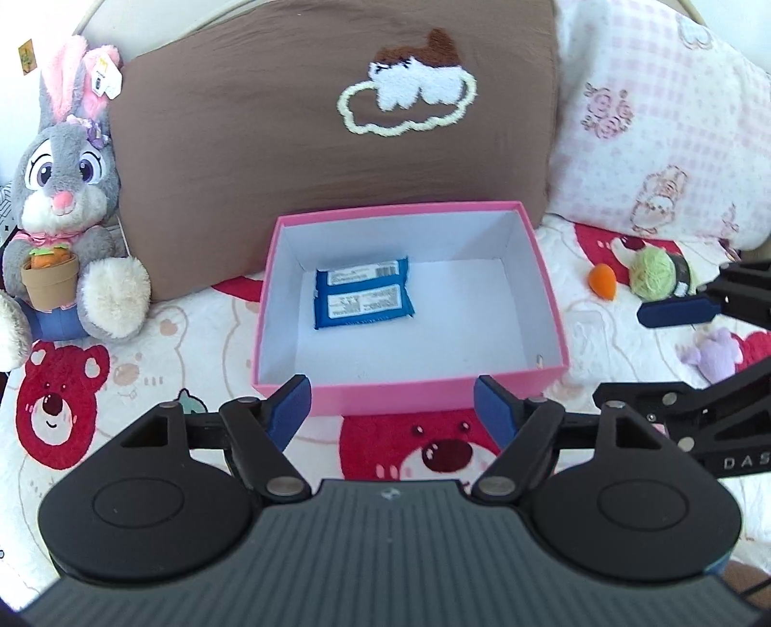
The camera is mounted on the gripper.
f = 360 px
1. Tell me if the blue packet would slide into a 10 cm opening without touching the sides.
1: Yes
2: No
1
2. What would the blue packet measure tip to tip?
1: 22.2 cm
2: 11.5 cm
2
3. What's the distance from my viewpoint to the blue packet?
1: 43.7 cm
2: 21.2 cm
1
